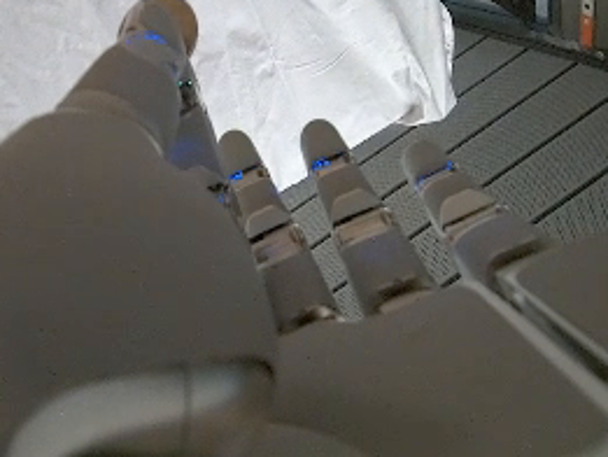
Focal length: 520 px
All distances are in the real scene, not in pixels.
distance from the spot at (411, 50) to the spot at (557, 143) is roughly 44.8 inches
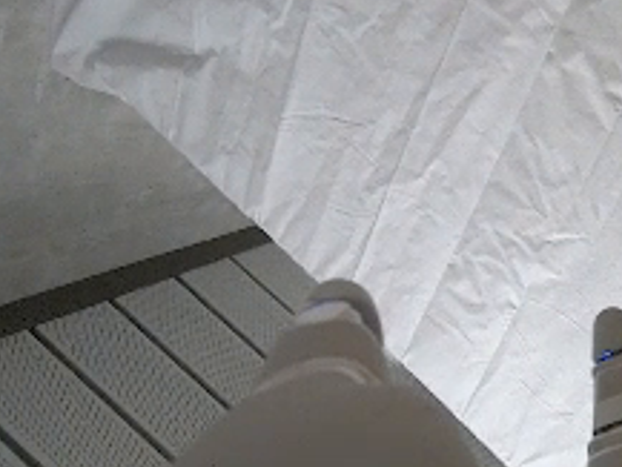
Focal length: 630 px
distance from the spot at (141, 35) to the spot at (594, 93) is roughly 30.0 inches
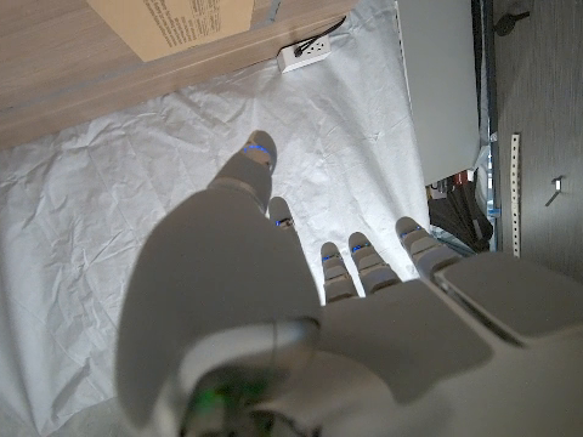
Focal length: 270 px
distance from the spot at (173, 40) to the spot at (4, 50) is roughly 9.0 inches
